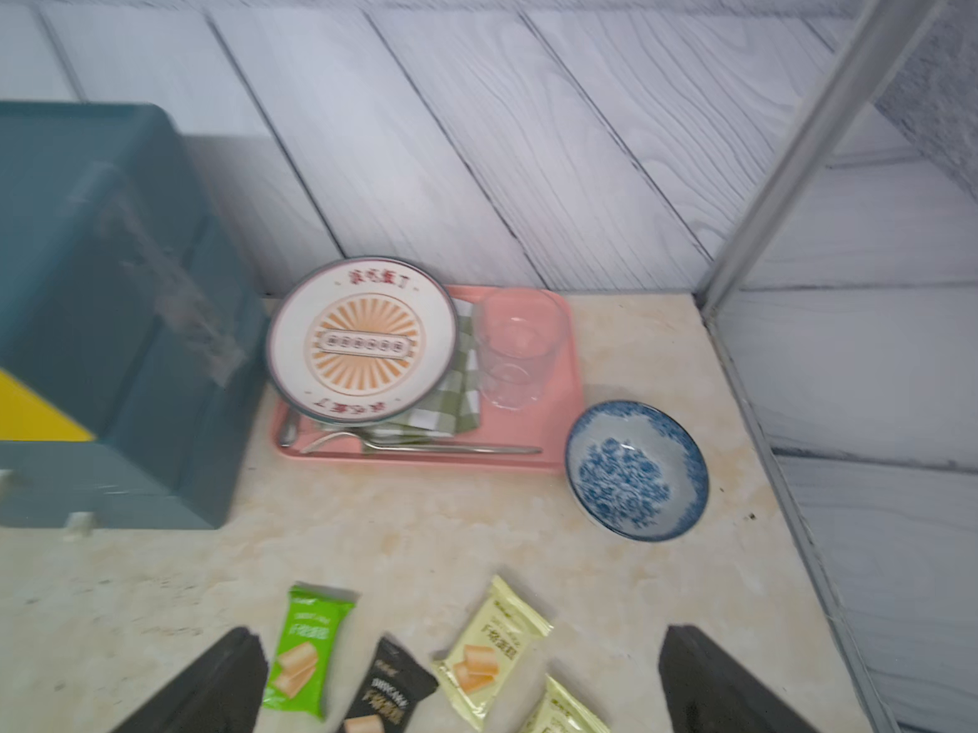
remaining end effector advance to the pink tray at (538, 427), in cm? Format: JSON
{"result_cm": 29.5}
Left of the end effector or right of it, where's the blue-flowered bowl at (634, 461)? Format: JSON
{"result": "right"}
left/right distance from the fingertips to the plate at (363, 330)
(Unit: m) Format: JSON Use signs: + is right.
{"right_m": -0.120}
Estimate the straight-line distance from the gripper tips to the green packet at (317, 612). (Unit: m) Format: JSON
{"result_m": 0.277}
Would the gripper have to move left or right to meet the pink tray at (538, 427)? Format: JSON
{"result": "right"}
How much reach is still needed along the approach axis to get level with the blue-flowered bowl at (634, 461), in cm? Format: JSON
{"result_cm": 25.8}
